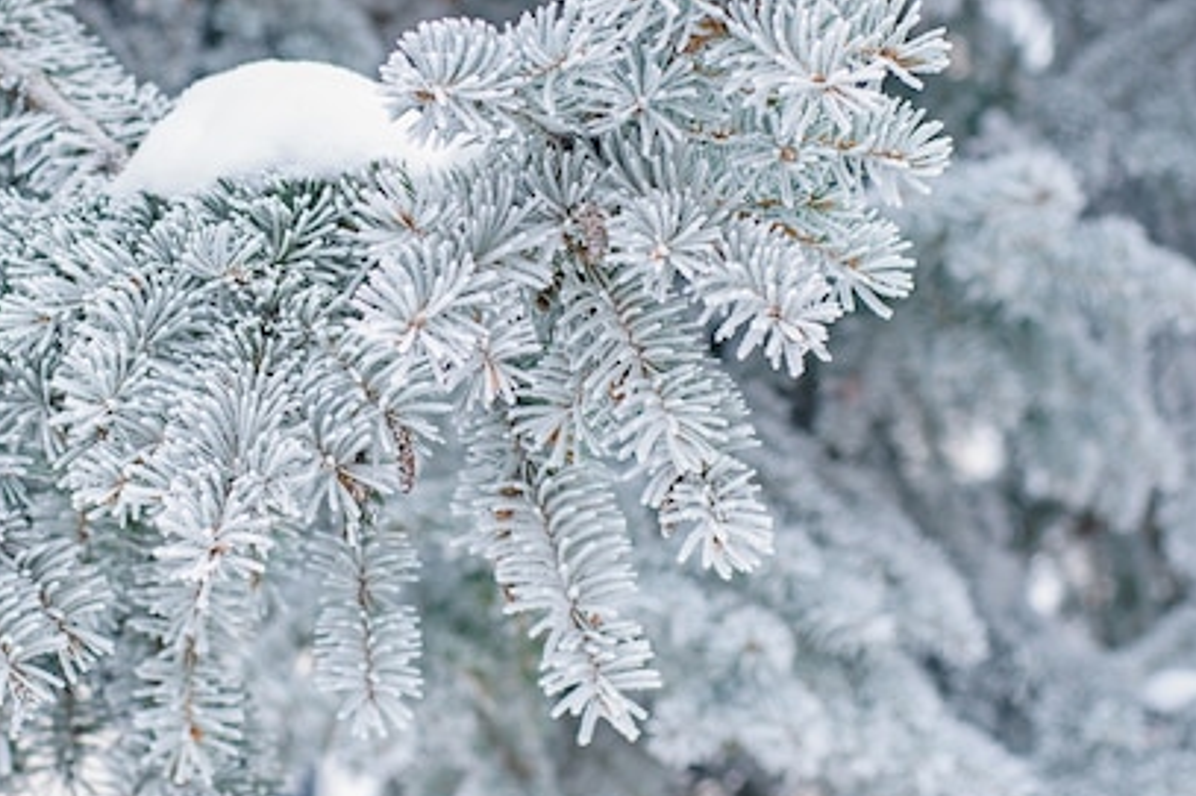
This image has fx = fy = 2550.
how long the clump of snow is? Roughly is fine. Reply in plain English.
=> My estimate is 12 cm.
How far is the clump of snow from where the picture was taken? Roughly is fine. Reply in plain English.
=> Roughly 90 cm from the viewpoint.
